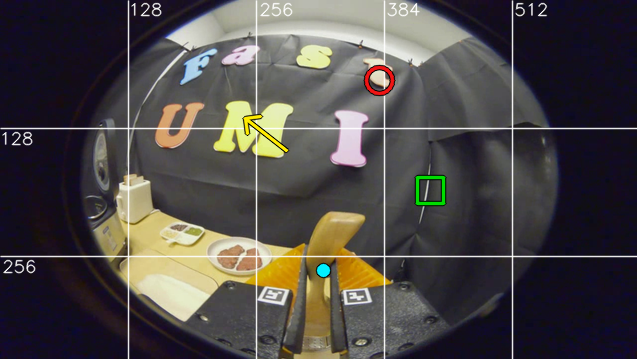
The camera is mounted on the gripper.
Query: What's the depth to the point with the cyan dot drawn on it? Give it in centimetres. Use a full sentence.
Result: From where the picture was taken, the point with the cyan dot drawn on it is about 10.0 cm away.
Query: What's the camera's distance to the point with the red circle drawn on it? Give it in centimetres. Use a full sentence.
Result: By my estimate, the point with the red circle drawn on it is 64.2 cm from the camera.
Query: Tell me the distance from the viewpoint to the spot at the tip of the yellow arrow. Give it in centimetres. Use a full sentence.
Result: The camera sees the spot at the tip of the yellow arrow at a depth of 61.8 cm.
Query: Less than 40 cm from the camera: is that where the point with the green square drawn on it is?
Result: no
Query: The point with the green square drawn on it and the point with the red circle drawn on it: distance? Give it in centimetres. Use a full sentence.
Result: Taking depth into account, the point with the green square drawn on it and the point with the red circle drawn on it are 70.2 cm apart.
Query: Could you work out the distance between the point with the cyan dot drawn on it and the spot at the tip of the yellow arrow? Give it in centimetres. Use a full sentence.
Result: A string stretched from the point with the cyan dot drawn on it to the spot at the tip of the yellow arrow would measure 74.0 cm.
